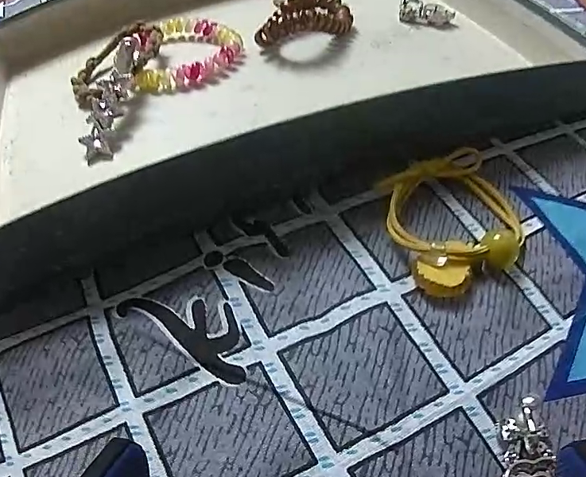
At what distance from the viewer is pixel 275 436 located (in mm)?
122

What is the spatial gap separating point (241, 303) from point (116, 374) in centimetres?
4.4

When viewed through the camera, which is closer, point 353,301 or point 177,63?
point 353,301

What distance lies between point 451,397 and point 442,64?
17.6 cm

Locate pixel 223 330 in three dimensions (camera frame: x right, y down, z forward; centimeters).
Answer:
(-2.1, 2.7, 14.3)

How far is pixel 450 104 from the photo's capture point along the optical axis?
6.78 inches

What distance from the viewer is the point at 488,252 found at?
149 millimetres

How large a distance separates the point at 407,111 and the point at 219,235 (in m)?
0.079

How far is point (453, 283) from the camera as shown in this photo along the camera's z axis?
0.144 meters

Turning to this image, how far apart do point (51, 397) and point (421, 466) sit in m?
0.110

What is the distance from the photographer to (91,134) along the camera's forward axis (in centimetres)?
19.7

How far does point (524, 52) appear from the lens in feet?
0.807

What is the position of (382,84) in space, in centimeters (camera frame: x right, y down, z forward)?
(4.0, -7.3, 22.1)

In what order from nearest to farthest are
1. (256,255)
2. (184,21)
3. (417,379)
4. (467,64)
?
(417,379) < (256,255) < (467,64) < (184,21)

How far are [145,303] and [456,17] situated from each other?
0.834ft

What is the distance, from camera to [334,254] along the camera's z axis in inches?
6.33

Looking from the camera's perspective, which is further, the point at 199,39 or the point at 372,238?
the point at 199,39

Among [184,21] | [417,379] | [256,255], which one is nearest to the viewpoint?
[417,379]

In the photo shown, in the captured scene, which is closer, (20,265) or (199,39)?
(20,265)

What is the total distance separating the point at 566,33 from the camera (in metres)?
0.213

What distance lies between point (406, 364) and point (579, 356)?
5.7 cm

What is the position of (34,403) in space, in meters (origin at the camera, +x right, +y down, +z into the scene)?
(-0.081, 0.047, 0.131)

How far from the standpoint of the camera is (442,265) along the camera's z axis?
0.489 feet
